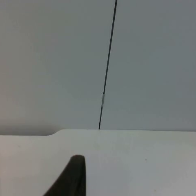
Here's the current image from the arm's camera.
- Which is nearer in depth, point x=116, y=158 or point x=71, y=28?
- Point x=71, y=28
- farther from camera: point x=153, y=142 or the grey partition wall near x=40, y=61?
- Point x=153, y=142
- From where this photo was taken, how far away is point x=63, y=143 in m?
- 0.728 m
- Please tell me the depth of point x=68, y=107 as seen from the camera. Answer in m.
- 0.720 m
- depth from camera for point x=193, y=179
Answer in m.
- 0.672 m
